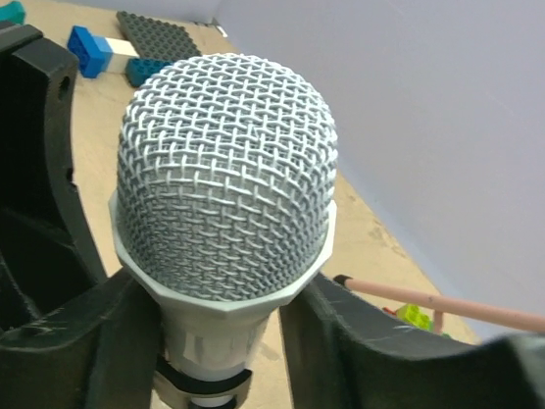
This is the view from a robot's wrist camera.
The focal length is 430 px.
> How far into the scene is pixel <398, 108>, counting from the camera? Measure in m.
0.720
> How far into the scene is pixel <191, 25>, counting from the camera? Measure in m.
0.794
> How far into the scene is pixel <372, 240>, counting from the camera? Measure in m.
0.674
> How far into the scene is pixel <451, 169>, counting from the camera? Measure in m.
0.691
